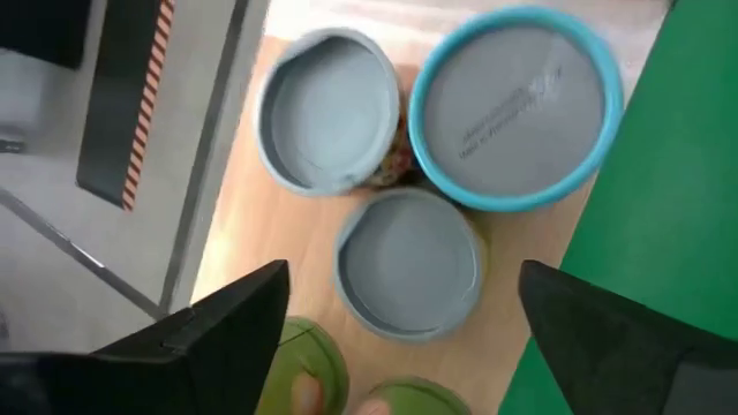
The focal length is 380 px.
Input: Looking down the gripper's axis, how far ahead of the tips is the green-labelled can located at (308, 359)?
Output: 4.9 cm
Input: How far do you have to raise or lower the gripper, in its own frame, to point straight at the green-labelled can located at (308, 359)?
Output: down 7.4 cm
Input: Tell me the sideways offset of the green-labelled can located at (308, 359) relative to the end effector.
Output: left 4.1 cm
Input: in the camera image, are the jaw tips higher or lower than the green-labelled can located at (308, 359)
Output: higher
